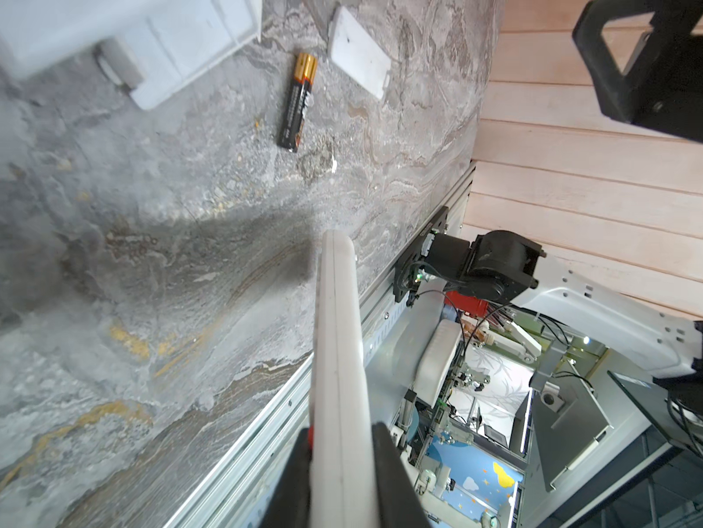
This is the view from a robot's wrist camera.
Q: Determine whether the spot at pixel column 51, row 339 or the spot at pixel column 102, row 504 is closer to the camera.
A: the spot at pixel column 51, row 339
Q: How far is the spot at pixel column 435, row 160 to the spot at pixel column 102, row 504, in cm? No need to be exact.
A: 43 cm
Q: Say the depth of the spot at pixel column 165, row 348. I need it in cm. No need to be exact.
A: 13 cm
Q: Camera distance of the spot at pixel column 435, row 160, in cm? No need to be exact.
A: 40 cm
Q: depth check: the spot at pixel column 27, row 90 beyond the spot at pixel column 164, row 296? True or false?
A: false
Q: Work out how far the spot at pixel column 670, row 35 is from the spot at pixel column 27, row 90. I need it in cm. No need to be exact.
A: 29 cm
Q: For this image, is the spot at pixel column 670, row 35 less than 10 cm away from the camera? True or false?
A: false
